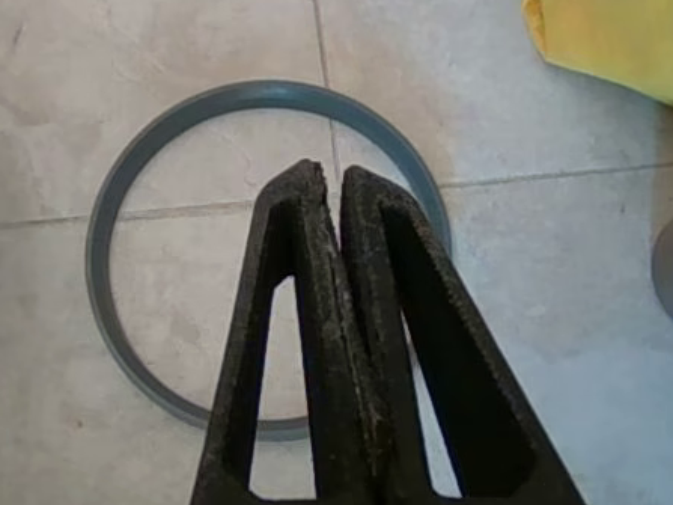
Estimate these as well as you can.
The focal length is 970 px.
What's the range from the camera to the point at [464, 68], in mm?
about 723 mm
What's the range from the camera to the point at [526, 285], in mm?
about 684 mm
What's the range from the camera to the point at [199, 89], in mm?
about 708 mm
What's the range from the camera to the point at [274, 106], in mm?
about 707 mm
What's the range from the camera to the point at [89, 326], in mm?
about 660 mm
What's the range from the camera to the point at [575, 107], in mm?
about 721 mm
